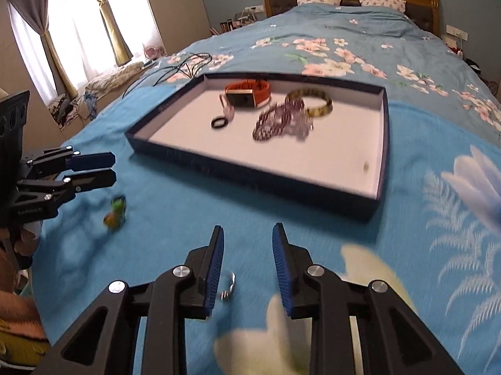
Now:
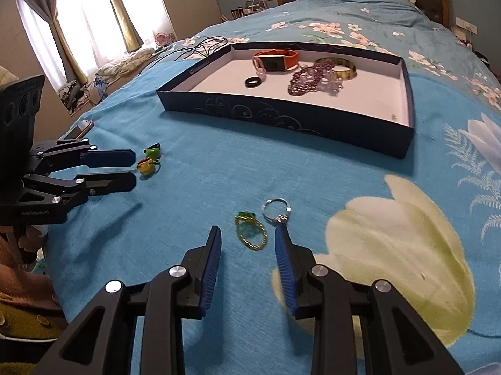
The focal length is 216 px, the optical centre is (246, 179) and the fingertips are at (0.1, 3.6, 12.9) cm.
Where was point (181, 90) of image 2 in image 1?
[145, 135]
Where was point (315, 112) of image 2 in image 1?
[273, 177]
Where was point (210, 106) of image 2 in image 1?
[171, 157]
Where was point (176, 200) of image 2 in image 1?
[137, 261]
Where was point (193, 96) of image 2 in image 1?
[154, 146]
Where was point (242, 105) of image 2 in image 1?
[200, 161]
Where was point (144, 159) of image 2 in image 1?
[110, 213]
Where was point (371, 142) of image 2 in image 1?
[331, 208]
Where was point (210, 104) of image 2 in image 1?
[171, 156]
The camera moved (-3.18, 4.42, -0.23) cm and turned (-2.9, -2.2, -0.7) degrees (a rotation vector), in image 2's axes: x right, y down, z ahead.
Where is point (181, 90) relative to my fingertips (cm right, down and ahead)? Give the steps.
Match in image 1: (145, 135)
Lens distortion: too large to triangulate
Depth by eye ~ 29.2 cm
Right of the camera ~ -9.7 cm
Down from the camera ~ -13.4 cm
From the fingertips = (right, down, depth) - fingertips = (-9.7, -13.4, 29.2) - (0.1, 3.6, 12.9) = (-9.8, -17.0, 16.3) cm
Would the fingertips close on that exact spot? no
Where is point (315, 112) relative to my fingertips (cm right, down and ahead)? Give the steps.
Match in image 1: (273, 177)
Lens distortion: too large to triangulate
Depth by eye ~ 16.1 cm
Right of the camera ~ 5.6 cm
Down from the camera ~ -5.4 cm
From the fingertips = (right, down, depth) - fingertips = (5.6, -5.4, 16.1) - (0.1, 3.6, 12.9) = (5.5, -9.0, 3.2) cm
Would the fingertips close on that exact spot? no
